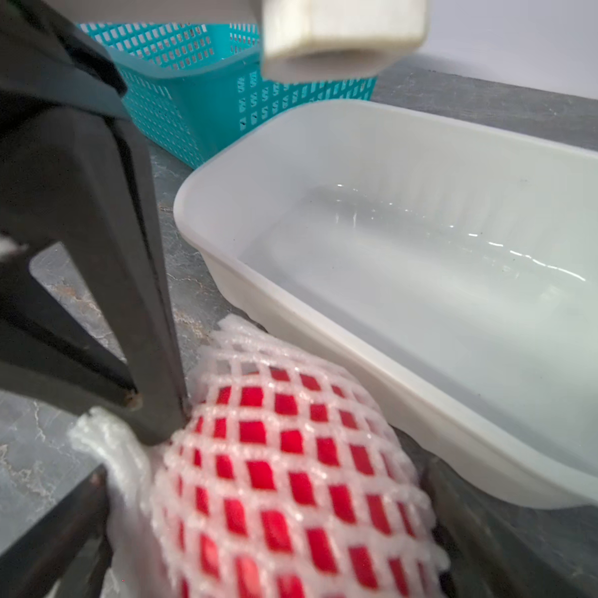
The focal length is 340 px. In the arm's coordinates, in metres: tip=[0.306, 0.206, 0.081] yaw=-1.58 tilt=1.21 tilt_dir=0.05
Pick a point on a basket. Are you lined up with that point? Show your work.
Basket: pixel (199, 98)
Where the gripper would land if lowered vertically: (268, 481)
Gap right in the picture ≈ -0.042 m
Gap up in the picture ≈ 0.205 m
Picture right, in the arm's axes = (cos(yaw), sin(yaw)) = (cos(-1.58), sin(-1.58)) = (-0.009, -1.000)
Picture up, in the arm's axes = (-sin(yaw), cos(yaw)) = (1.000, -0.009)
Move = gap right × picture right + gap up × picture up = -0.042 × (-0.009, -1.000) + 0.205 × (1.000, -0.009) = (0.205, 0.040) m
Target = tip + move = (0.306, 0.206) + (0.205, 0.040) = (0.511, 0.246) m
Distance to move = √(0.205² + 0.040²) = 0.209 m
Lined up (within 0.02 m)? 0.209 ≥ 0.02, so no
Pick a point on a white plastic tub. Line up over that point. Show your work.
White plastic tub: pixel (515, 277)
Where the gripper would land if lowered vertically: (268, 481)
Gap right in the picture ≈ 0.137 m
Gap up in the picture ≈ 0.112 m
Picture right, in the arm's axes = (cos(yaw), sin(yaw)) = (cos(-1.58), sin(-1.58)) = (-0.009, -1.000)
Picture up, in the arm's axes = (-sin(yaw), cos(yaw)) = (1.000, -0.009)
Move = gap right × picture right + gap up × picture up = 0.137 × (-0.009, -1.000) + 0.112 × (1.000, -0.009) = (0.111, -0.138) m
Target = tip + move = (0.306, 0.206) + (0.111, -0.138) = (0.417, 0.068) m
Distance to move = √(0.111² + (-0.138)²) = 0.177 m
Lined up already (within 0.02 m)? 0.177 ≥ 0.02, so no
